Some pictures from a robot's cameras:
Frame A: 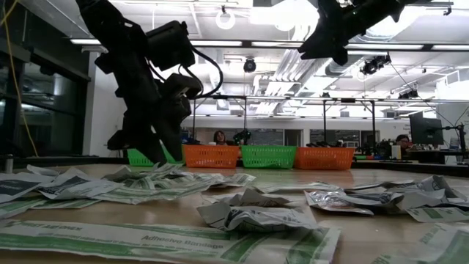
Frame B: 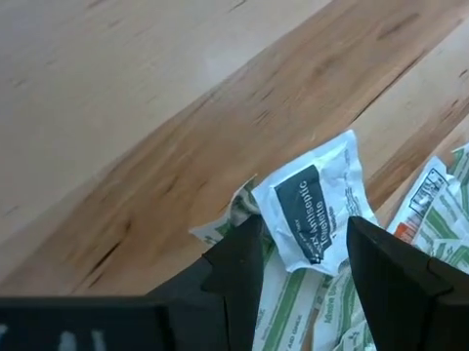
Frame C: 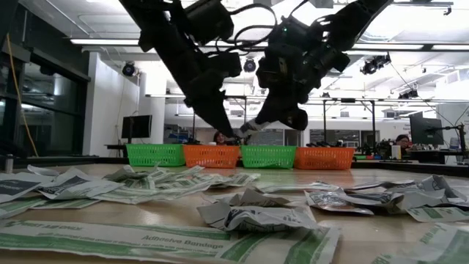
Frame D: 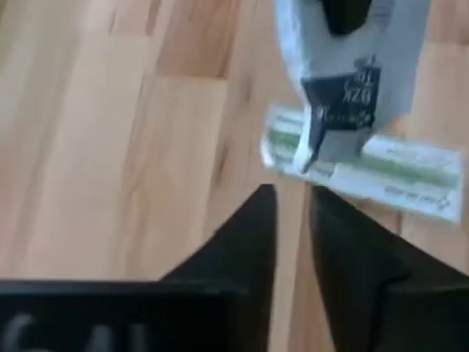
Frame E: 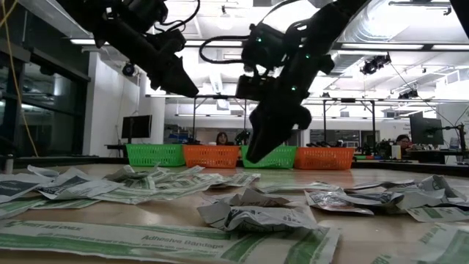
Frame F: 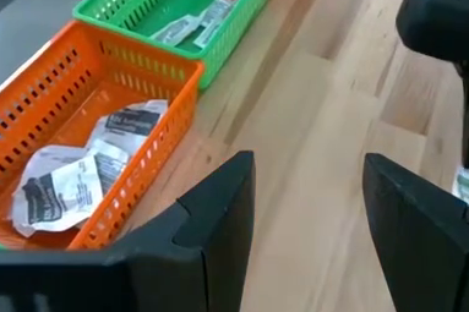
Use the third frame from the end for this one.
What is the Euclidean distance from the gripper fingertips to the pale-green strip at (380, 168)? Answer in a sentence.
It's 7.8 centimeters.

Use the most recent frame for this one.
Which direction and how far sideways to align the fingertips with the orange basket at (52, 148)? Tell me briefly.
Estimate: 17.3 centimeters left.

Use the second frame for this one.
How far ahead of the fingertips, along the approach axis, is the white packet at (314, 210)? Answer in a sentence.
It's 1.4 centimeters.

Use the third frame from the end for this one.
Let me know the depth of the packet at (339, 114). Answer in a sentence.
Its depth is about 10.1 centimeters.

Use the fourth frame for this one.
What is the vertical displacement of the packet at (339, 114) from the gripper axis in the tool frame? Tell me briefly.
2.8 centimeters up.

